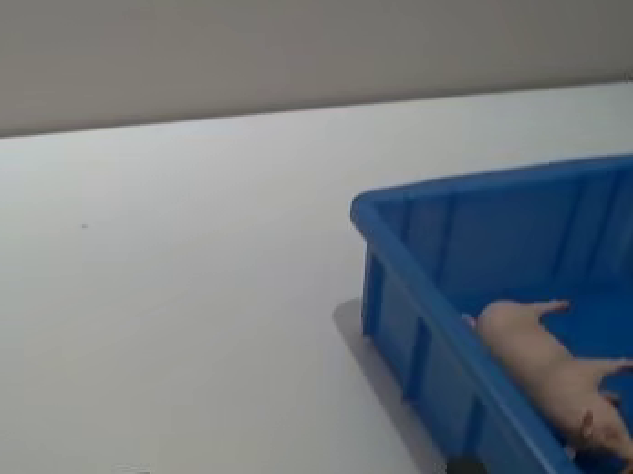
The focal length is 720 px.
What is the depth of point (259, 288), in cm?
38.2
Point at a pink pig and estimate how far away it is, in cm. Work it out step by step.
Location: (562, 385)
Opposite edges: (512, 300), (628, 431)
Apparent size = √((628 - 512)² + (431 - 300)²) = 175 px
True size ≈ 7.3 cm
Depth = focal length · true size / apparent size = 720 · 7.3 / 175 = 30.0 cm
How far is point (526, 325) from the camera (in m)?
0.32
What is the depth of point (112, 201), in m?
0.45
